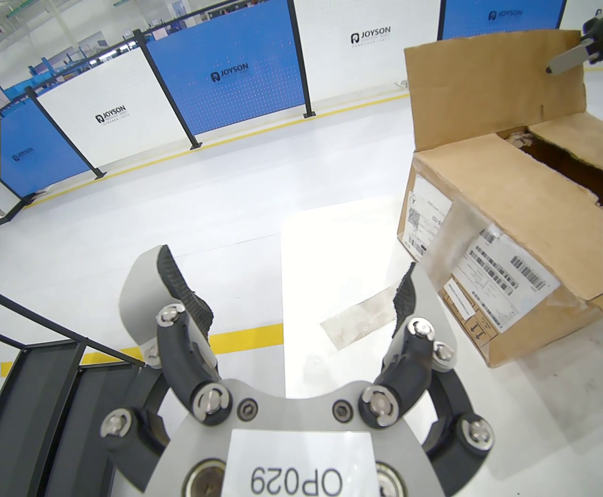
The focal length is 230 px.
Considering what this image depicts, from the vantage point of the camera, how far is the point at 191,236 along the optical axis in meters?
1.552

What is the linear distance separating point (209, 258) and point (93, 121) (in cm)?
248.9

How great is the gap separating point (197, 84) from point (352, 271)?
279.5 centimetres

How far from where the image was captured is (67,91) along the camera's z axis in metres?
2.106

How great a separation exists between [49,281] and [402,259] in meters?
2.364

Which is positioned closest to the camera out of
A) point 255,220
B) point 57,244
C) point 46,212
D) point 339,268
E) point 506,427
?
point 506,427

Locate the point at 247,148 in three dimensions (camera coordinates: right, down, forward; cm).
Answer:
(-47.3, -109.9, 232.2)

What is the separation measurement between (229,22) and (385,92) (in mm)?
1730

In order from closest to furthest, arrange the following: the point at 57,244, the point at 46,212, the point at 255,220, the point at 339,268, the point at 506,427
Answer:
1. the point at 506,427
2. the point at 339,268
3. the point at 255,220
4. the point at 57,244
5. the point at 46,212

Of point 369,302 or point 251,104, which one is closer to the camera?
point 369,302

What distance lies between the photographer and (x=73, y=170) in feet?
8.757

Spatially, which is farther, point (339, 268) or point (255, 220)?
point (255, 220)

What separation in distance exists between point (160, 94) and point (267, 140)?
1237 millimetres

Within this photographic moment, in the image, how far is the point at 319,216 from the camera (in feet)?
1.618

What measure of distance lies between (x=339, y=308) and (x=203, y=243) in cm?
132.1

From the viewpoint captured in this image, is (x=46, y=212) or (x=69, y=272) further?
(x=46, y=212)

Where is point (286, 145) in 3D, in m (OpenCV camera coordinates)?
(-0.067, -1.068, 2.193)

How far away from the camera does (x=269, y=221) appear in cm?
148.6

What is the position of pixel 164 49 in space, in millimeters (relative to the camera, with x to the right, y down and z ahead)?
(-1232, -1954, 2003)

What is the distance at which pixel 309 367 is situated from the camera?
0.301 meters

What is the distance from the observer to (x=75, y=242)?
183.6 centimetres

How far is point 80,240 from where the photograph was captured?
1.844 metres

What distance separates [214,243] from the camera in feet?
4.782
